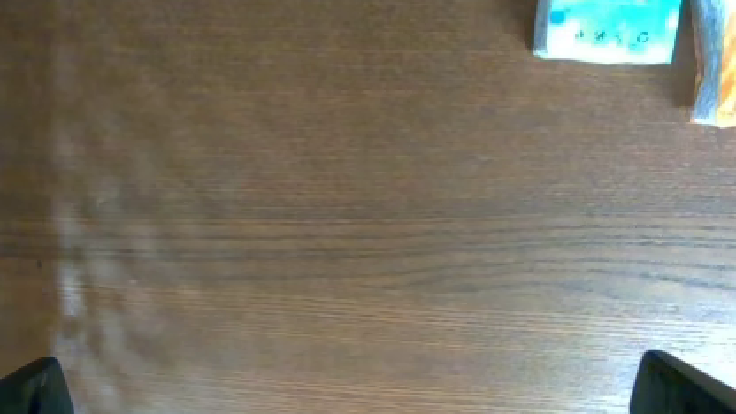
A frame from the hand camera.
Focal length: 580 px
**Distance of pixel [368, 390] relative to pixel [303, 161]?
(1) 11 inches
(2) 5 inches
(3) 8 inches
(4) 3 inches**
(2) 5 inches

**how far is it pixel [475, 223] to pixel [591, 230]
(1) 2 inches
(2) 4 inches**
(1) 2 inches

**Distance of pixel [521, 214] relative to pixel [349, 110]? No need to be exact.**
4 inches.

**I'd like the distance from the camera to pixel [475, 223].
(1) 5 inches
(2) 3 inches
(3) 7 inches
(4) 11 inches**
(4) 11 inches

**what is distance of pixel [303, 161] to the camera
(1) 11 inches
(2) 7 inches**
(1) 11 inches

